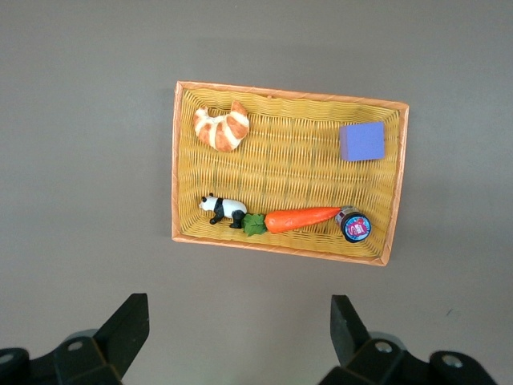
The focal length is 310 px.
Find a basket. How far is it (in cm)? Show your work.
Location: (287, 164)
Edges: (172, 161), (401, 184)
Size in pixels = sqrt((401 - 172)^2 + (184 - 161)^2) = 230 px
True size: about 40.2 cm
Depth = focal length * true size / size in pixels = 310 * 40.2 / 230 = 54.2 cm
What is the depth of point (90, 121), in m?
0.617
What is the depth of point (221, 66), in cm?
58.5
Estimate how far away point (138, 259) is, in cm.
65.3
